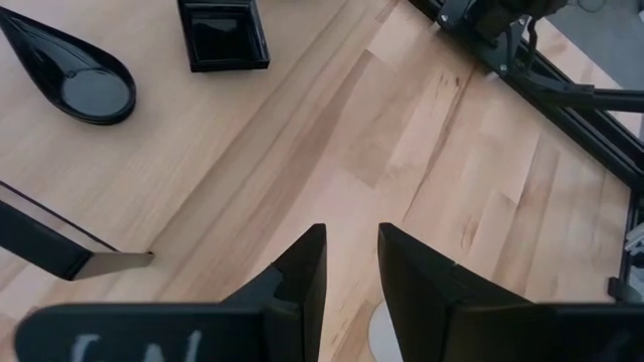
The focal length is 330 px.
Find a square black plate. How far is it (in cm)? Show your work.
Location: (219, 21)
Edges: (185, 36), (262, 32)
Apparent size = sqrt((262 - 185)^2 + (36 - 32)^2) = 77 px
Real size ≈ 6.1 cm
Depth = focal length * real size / apparent size = 330 * 6.1 / 77 = 26.1 cm
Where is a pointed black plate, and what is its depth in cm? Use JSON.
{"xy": [82, 76], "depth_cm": 22.2}
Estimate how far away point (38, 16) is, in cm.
23.7
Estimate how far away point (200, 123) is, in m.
0.261
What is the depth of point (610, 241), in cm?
46.9
